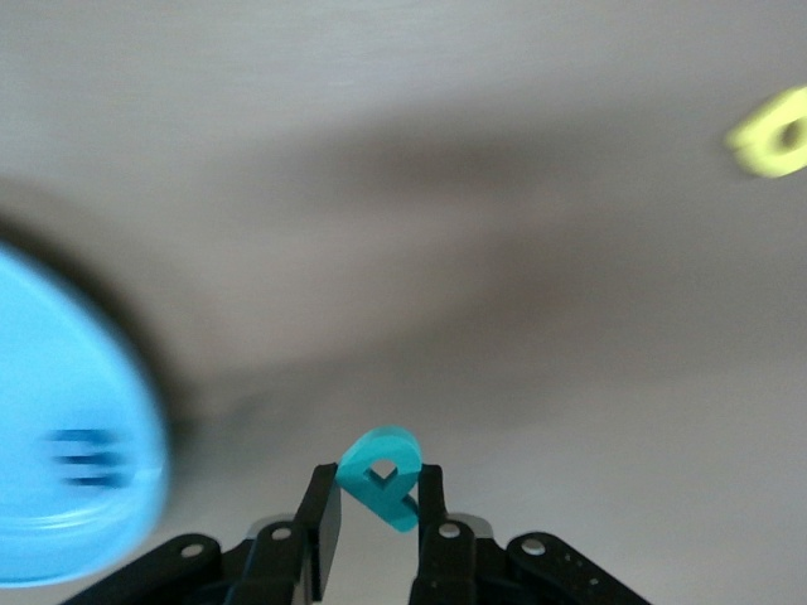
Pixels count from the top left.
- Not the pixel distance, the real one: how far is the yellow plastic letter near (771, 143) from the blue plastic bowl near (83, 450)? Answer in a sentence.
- The distance is about 31 centimetres.
